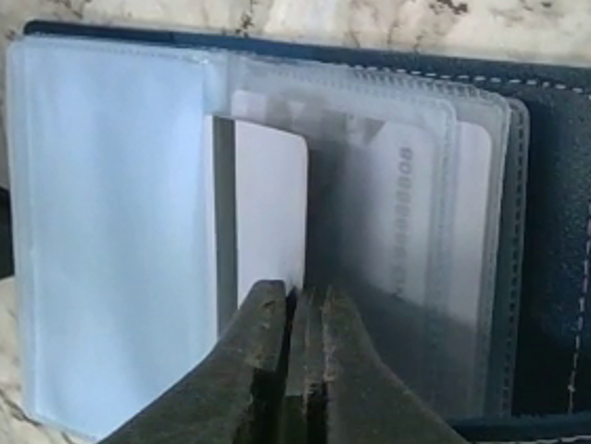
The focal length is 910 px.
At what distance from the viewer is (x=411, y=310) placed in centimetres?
15.4

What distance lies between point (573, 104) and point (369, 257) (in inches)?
1.75

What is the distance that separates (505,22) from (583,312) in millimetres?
47

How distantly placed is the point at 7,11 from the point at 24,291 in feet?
0.244

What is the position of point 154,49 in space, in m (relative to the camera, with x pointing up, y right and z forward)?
(0.036, -0.029, 0.192)

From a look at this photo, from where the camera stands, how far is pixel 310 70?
0.165 metres

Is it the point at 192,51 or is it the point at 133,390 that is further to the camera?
the point at 133,390

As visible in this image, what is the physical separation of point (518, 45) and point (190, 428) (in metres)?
0.085

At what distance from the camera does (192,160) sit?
0.621 feet

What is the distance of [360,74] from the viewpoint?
0.158 metres

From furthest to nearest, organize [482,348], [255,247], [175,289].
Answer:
[175,289]
[255,247]
[482,348]

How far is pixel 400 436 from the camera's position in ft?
0.274

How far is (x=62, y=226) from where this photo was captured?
218 millimetres

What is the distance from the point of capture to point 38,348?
0.766ft

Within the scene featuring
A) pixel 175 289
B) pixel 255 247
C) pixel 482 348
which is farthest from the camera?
pixel 175 289

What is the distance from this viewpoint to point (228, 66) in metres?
0.179

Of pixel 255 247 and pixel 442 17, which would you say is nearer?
pixel 442 17

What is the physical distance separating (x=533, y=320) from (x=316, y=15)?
0.069 metres

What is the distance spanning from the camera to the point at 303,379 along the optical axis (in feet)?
0.332

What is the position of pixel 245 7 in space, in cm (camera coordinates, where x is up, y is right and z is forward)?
(4.3, -1.0, 18.2)

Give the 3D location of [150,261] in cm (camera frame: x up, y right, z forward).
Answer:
(-0.9, -3.2, 20.3)

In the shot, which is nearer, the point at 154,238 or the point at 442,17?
the point at 442,17

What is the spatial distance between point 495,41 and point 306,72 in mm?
37
